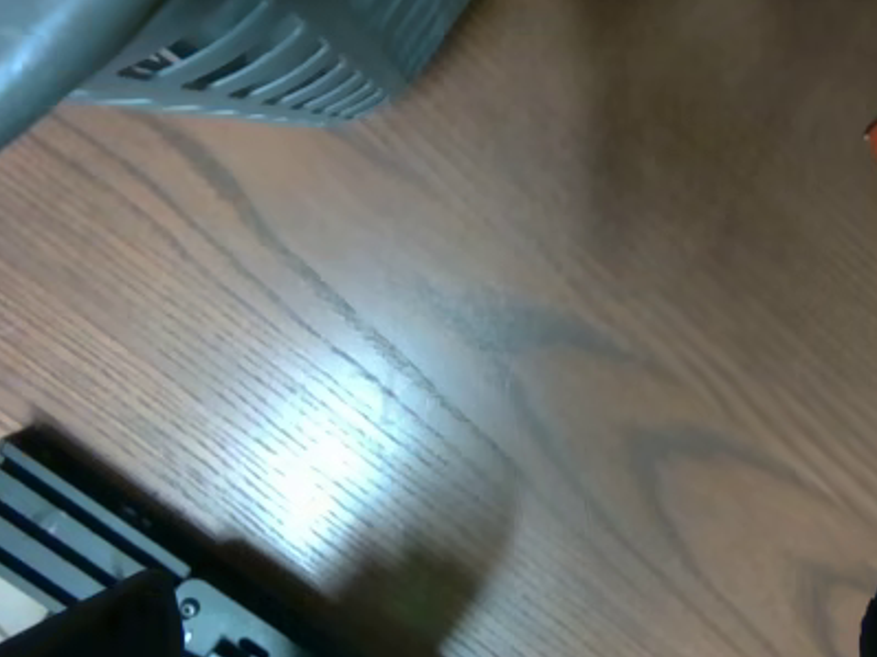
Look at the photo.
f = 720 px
Are the gripper and the grey basket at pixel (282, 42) aligned to within 1.4 in? Reply YES or NO. -> NO.
Compute the distance along the gripper's forward axis from the finger tips to the grey basket. -> The fingertips would draw even with the grey basket after a forward move of 3.3 in.
